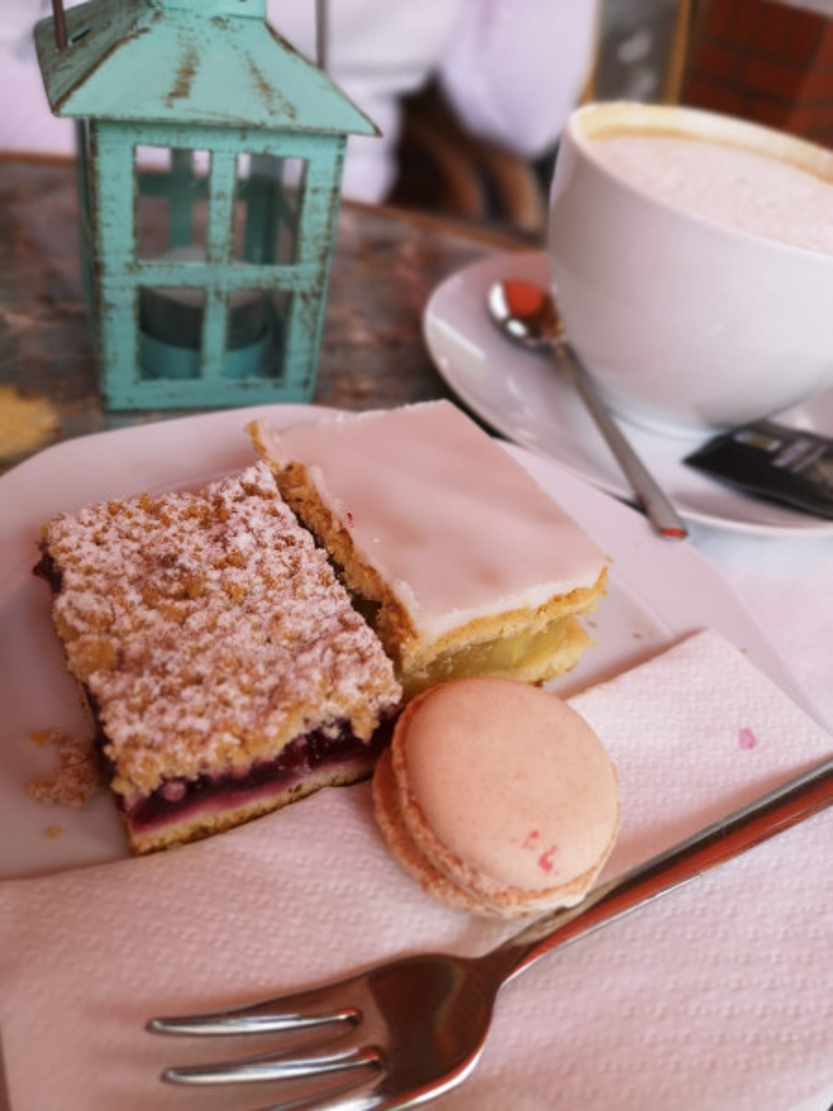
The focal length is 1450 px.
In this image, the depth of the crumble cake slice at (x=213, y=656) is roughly 10.6 inches.
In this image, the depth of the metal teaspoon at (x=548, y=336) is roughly 16.6 inches.
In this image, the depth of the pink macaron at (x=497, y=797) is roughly 10.3 inches.
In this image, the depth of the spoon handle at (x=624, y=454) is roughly 14.6 inches.
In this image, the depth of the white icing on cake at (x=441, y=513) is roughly 12.1 inches.
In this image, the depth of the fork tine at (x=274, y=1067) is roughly 9.1 inches.
